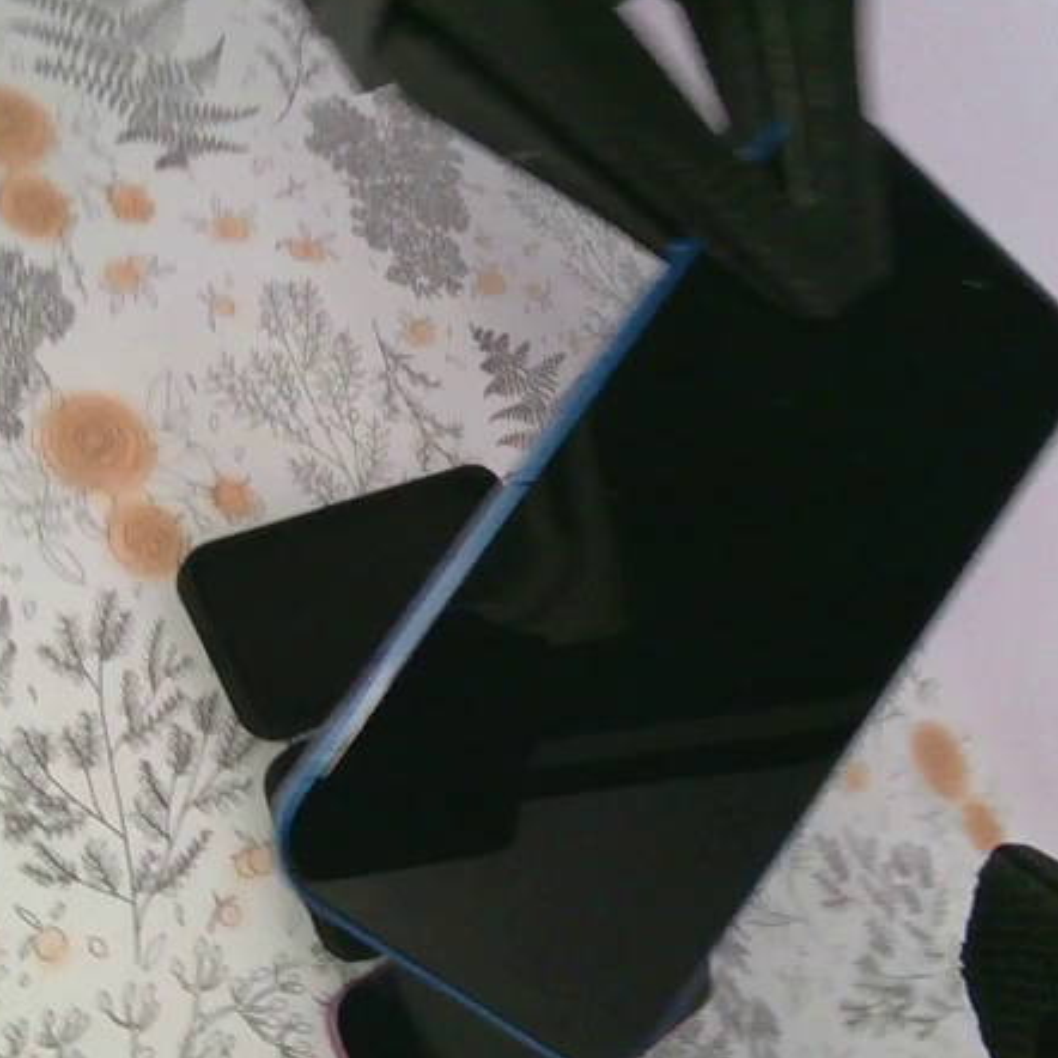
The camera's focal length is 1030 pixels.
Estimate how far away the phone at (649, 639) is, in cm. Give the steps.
True size ≈ 14.3 cm
Endpoints: (428, 977), (941, 195)
Apparent size = √((941 − 428)² + (977 − 195)²) = 935 px
Distance from the camera = focal length × true size / apparent size = 1030 × 14.3 / 935 = 15.8 cm
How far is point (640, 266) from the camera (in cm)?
57.4
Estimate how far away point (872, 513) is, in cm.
16.1
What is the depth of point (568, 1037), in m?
0.15
